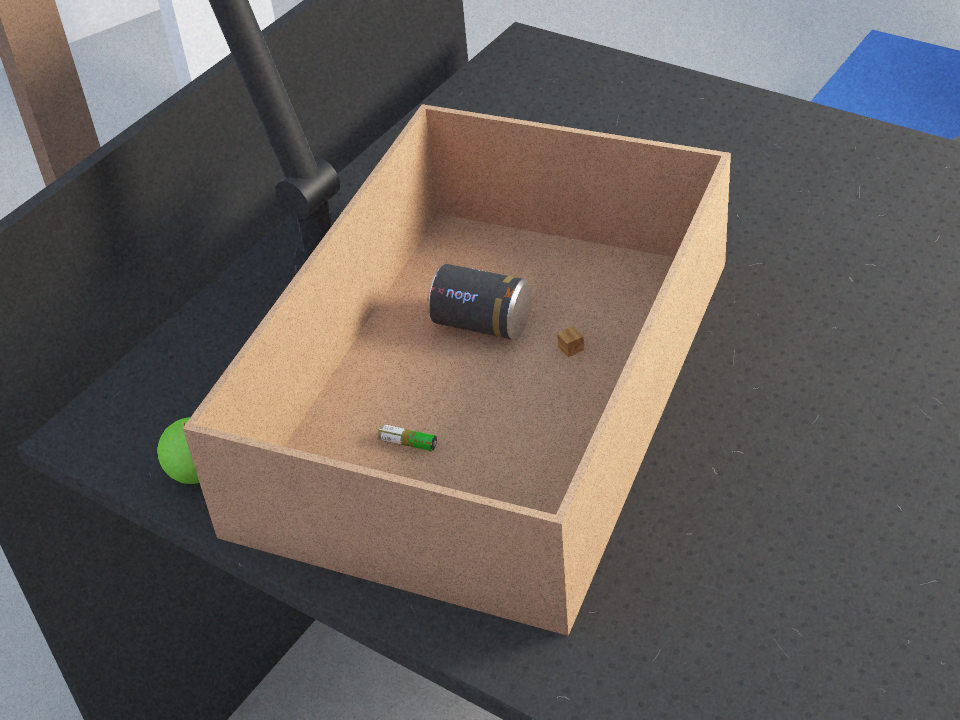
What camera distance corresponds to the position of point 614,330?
5.671 ft

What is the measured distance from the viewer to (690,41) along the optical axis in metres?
3.975

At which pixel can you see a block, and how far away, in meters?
(570, 341), 1.687 meters

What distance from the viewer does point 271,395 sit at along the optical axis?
1573mm

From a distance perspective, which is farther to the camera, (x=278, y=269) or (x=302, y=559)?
(x=278, y=269)

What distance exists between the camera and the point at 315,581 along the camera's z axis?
1.487 metres

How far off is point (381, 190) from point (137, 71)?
8.461 feet

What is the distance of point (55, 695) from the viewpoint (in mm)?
2545

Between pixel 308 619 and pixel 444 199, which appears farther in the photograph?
pixel 308 619

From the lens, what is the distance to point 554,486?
1.553 m

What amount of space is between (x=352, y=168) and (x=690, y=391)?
644mm

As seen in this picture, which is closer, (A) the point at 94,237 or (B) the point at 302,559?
(B) the point at 302,559

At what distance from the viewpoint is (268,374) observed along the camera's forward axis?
5.106 ft

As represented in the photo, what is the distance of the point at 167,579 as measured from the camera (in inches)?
86.30

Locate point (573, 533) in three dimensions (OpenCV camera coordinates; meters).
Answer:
(0.088, 0.163, 1.346)

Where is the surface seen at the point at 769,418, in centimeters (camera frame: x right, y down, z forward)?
(32.5, 6.6, 160.6)

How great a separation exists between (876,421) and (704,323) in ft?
0.808

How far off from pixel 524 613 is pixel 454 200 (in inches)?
26.47
